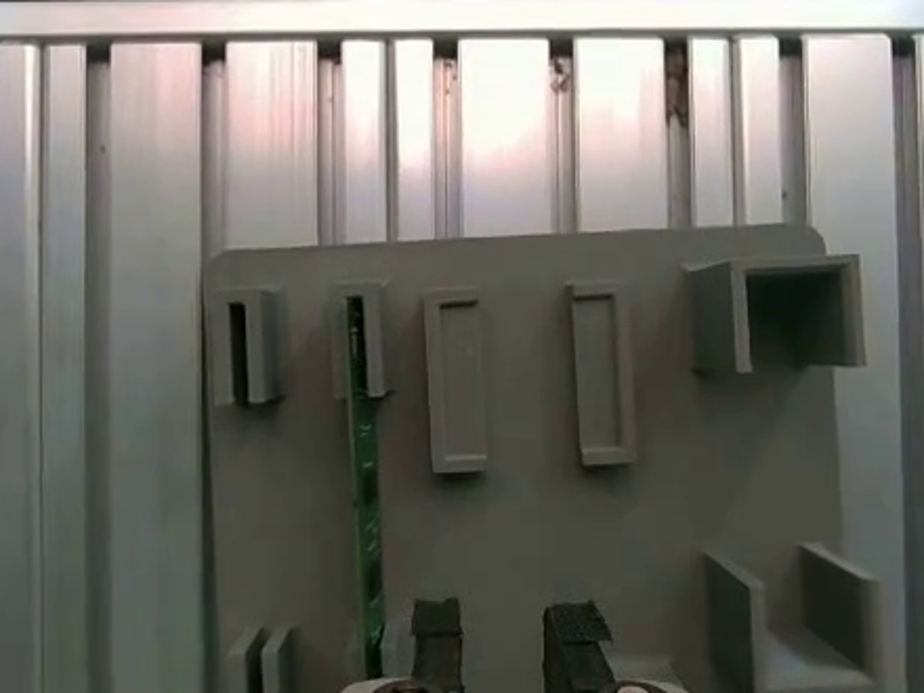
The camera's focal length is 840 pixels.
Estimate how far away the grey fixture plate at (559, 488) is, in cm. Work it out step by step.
Real span: about 20.5 cm
Edge pixels: (215, 534), (838, 507)
Span in the image = sqrt((838 - 215)^2 + (534 - 507)^2) = 624 px
Distance = focal length * real span / span in the image = 840 * 20.5 / 624 = 27.6 cm
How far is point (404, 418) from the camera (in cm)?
27.3
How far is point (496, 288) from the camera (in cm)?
27.3
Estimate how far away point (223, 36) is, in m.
0.286
